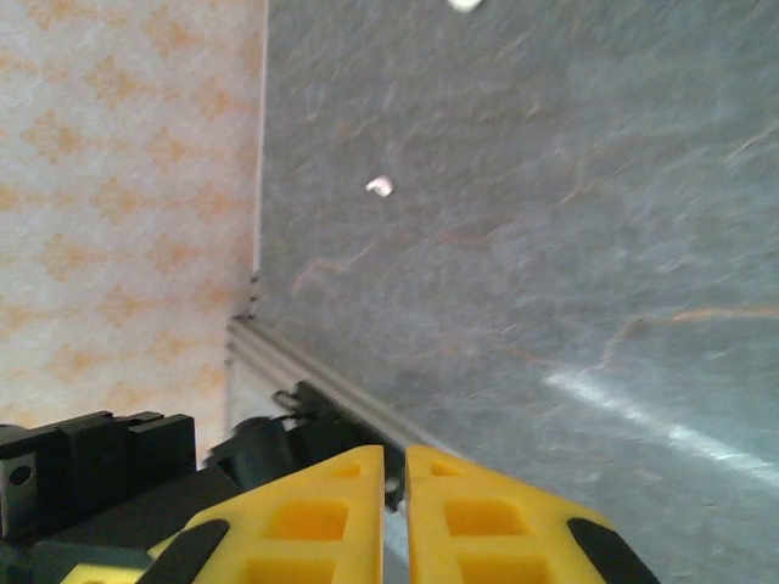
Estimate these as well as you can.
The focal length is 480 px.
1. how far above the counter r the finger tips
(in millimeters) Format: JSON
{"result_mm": 255}
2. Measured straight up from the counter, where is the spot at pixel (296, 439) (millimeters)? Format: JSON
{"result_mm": 75}
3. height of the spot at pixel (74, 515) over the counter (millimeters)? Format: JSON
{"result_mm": 293}
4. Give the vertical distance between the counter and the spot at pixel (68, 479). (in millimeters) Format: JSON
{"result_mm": 293}
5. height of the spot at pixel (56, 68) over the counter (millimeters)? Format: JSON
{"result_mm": 209}
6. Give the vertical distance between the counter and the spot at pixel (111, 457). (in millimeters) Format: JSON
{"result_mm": 280}
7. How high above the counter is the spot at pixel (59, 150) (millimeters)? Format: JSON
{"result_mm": 212}
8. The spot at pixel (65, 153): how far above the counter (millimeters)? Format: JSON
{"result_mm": 206}
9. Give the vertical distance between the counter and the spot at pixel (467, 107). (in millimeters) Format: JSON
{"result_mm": 0}
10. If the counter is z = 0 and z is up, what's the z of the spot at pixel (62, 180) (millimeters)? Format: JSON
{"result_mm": 211}
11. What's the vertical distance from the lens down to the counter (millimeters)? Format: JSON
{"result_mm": 315}
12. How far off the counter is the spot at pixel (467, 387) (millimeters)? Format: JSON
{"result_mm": 0}
